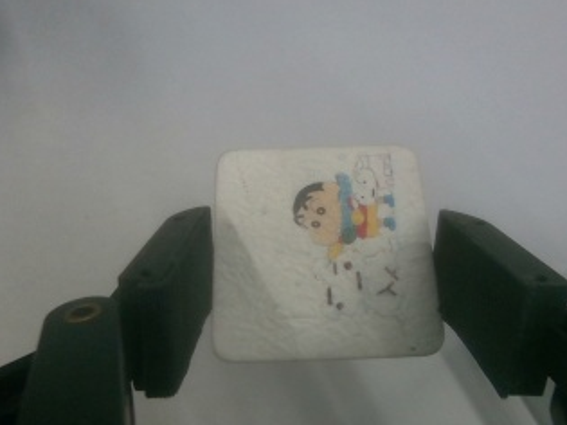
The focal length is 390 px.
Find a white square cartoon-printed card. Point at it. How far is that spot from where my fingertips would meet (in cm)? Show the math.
Where the fingertips would meet: pixel (318, 231), depth ≈ 11.2 cm
White square cartoon-printed card: pixel (321, 254), depth ≈ 9.0 cm
Forward = object depth - fingertip depth = 9.0 - 11.2 = -2.2 cm
Right of the fingertips ≈ -0.1 cm
Down from the fingertips ≈ 0.4 cm
Straight-line distance = √(forward² + right² + down²) = √((-2.2)² + (-0.1)² + 0.4²) = 2.2 cm
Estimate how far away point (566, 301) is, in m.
0.064
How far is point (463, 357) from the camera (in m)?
0.163
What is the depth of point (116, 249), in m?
0.171
